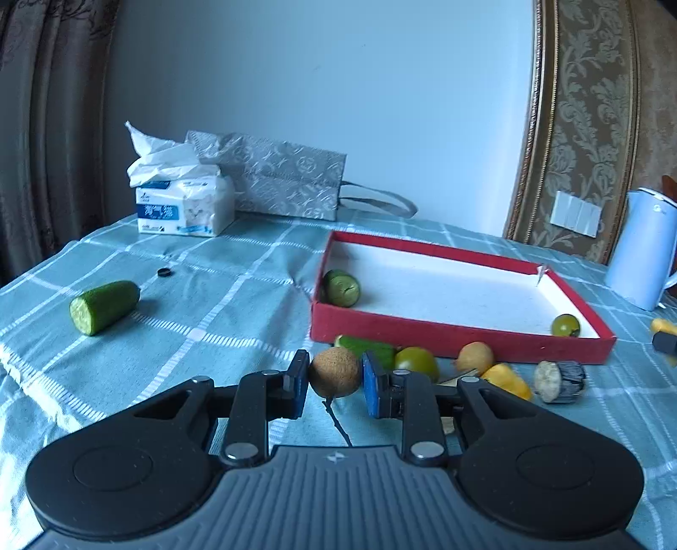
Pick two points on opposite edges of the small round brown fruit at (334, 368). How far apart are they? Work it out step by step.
Actual size ≈ 2.3 cm
Edge pixels: (329, 347), (342, 397)
Apparent size = √((342 - 329)² + (397 - 347)²) = 52 px
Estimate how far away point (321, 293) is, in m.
0.271
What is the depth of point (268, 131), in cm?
75.8
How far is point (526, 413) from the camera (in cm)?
7.1
